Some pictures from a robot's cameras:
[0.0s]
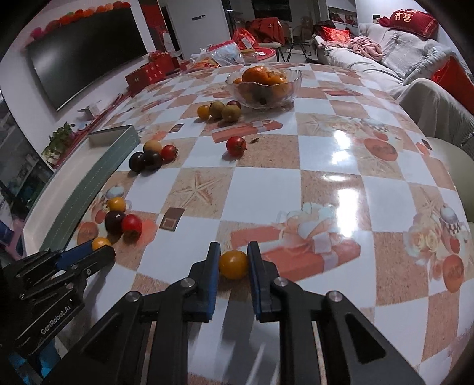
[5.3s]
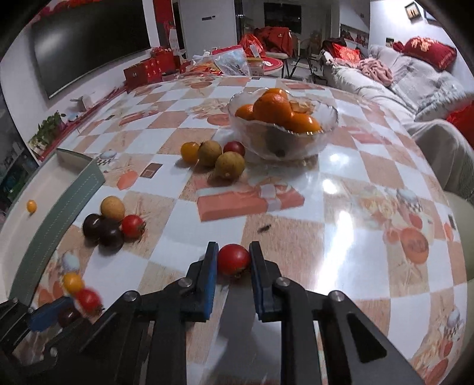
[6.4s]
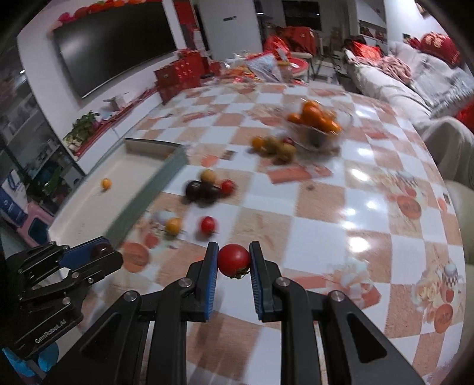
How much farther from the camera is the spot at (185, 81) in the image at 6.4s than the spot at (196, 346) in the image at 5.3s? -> 1.869 m
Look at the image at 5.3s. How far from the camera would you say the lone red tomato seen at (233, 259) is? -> 0.109 m
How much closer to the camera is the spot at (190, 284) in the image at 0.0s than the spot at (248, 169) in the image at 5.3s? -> 0.105 m
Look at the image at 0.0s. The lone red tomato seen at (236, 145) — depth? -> 0.188 m
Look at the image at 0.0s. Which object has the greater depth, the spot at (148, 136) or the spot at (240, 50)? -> The spot at (240, 50)
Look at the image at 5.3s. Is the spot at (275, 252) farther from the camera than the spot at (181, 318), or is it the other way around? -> The spot at (275, 252)
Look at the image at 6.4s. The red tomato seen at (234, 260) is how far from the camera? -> 0.109 m
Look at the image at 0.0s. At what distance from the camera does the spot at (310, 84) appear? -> 0.300 m
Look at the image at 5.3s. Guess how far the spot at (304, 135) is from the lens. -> 0.139 m
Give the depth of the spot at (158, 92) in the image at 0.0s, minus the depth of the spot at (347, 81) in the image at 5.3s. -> -0.593 m
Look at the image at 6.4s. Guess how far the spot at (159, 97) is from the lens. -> 2.028 m
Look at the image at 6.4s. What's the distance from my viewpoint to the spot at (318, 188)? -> 0.222 m
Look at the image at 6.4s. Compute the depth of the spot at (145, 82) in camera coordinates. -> 1.936 m
